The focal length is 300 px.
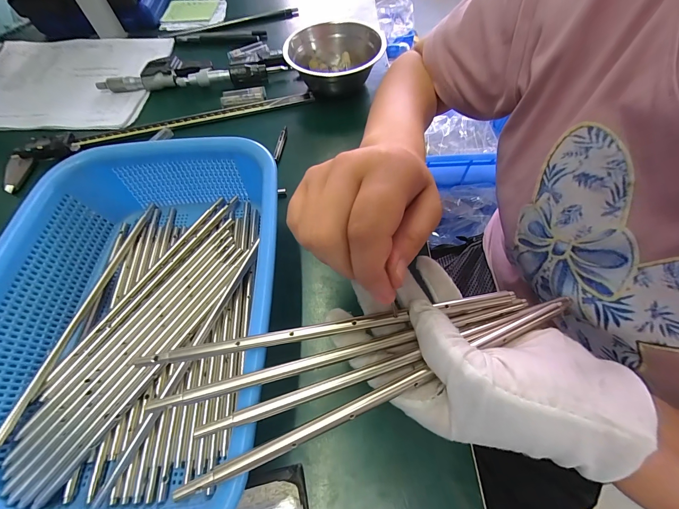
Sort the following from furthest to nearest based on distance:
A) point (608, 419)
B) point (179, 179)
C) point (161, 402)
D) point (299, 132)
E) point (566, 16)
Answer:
point (299, 132)
point (179, 179)
point (566, 16)
point (161, 402)
point (608, 419)

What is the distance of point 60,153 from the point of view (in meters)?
0.367

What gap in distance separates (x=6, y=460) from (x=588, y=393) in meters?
0.349

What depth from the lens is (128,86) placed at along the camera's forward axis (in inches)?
16.50

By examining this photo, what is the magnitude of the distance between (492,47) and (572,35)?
61 mm

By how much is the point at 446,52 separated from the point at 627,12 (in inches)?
5.05

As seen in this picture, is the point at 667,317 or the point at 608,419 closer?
the point at 608,419

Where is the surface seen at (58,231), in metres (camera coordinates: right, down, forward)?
(-0.242, -0.020, 0.258)

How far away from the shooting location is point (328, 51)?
0.437 meters

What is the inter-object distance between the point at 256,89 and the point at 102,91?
0.748 ft

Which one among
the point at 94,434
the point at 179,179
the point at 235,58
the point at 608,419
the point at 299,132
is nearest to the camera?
the point at 608,419

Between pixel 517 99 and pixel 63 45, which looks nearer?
pixel 517 99

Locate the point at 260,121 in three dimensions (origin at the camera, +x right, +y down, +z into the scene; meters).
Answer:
(-0.105, -0.177, 0.398)

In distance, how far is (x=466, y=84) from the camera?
0.849ft

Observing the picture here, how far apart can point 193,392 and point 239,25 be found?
56.7 centimetres

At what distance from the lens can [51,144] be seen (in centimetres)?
36.6

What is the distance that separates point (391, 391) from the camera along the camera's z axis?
0.155m

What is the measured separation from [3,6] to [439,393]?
2.713ft

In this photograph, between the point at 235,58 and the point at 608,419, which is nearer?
the point at 608,419

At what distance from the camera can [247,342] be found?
0.171 m

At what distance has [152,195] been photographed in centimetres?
30.7

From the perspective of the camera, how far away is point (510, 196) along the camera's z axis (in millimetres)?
246

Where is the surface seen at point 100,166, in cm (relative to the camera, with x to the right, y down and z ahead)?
(-21.7, -8.0, 27.2)
